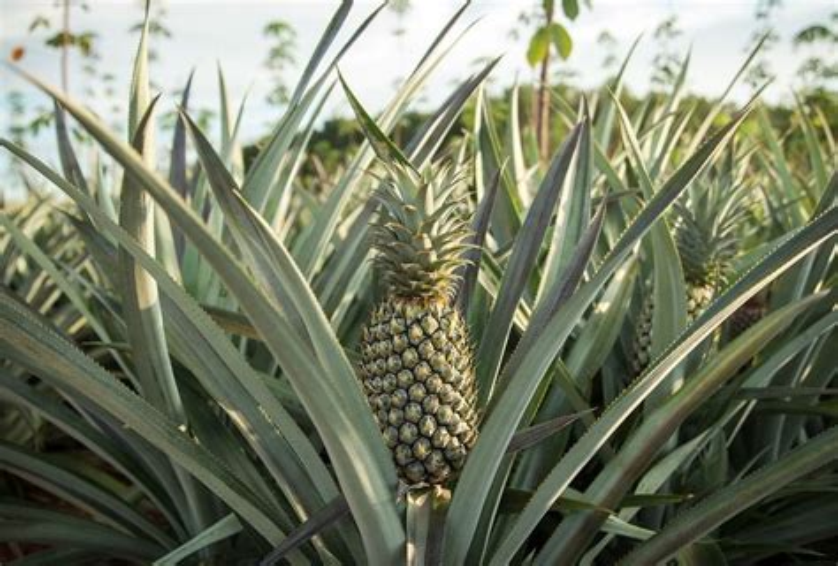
> Looking at the pineapple crown at (421, 232), how wide is it?
1) 4.2 centimetres
2) 9.6 centimetres
3) 6.3 centimetres
4) 2.8 centimetres
2) 9.6 centimetres
> Looking at the pineapple at (419, 326), how wide is it?
1) 9.9 centimetres
2) 3.5 centimetres
3) 5.9 centimetres
1) 9.9 centimetres
> I want to know how far the pineapple crown at (421, 232) is from the camera.
1) 70.3 centimetres
2) 116.9 centimetres
2) 116.9 centimetres
> What is the depth value of the pineapple at (419, 326)?
1) 118.0 centimetres
2) 191.5 centimetres
3) 72.7 centimetres
1) 118.0 centimetres
